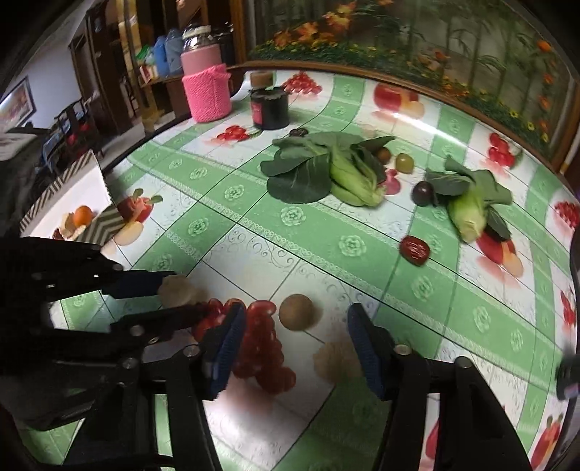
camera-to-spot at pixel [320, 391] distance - 4.6 inches
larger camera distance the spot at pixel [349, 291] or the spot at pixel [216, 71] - the spot at pixel [216, 71]
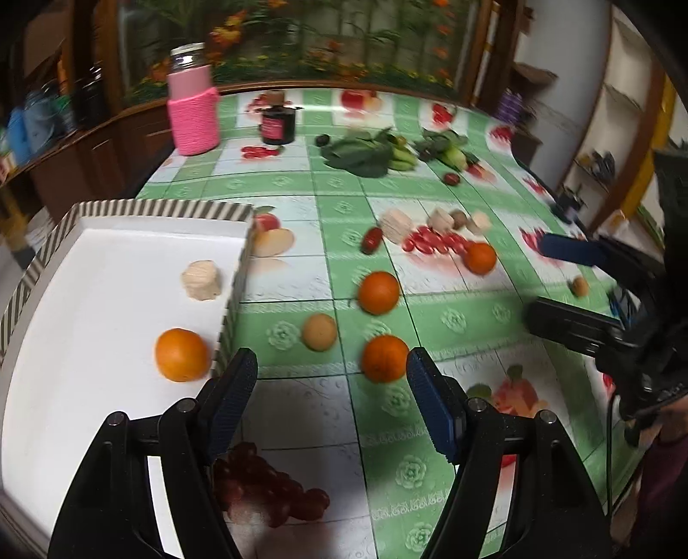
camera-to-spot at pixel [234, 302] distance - 6.5 inches
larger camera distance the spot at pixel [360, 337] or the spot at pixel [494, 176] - the spot at pixel [494, 176]
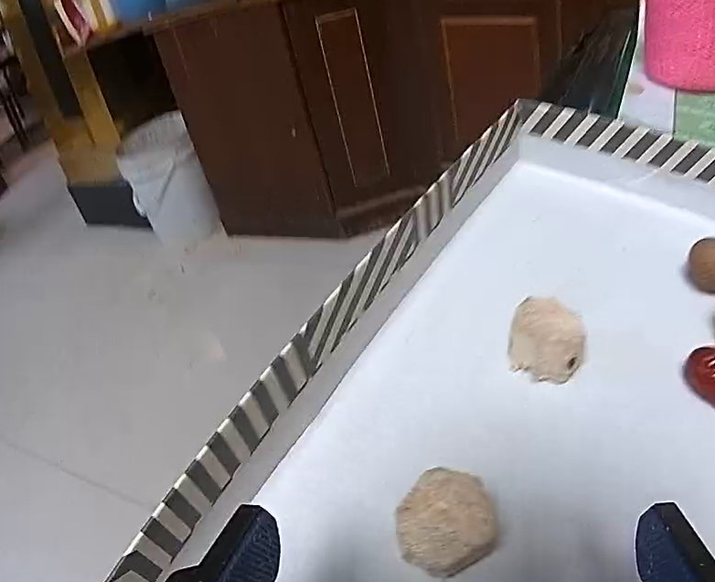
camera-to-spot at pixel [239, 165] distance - 62.4 inches
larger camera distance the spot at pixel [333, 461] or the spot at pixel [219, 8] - the spot at pixel [219, 8]
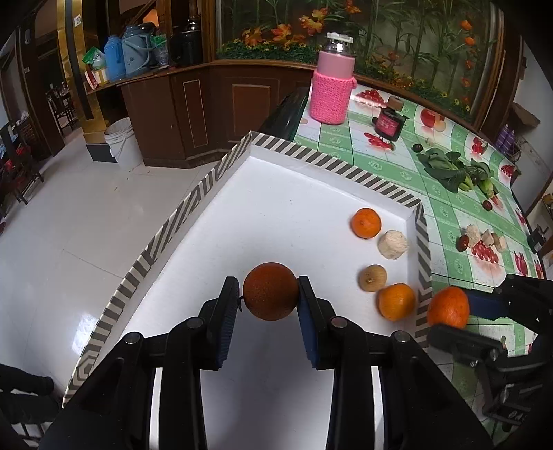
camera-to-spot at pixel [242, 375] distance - 4.9 inches
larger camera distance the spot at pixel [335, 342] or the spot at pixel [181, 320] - the spot at pixel [181, 320]
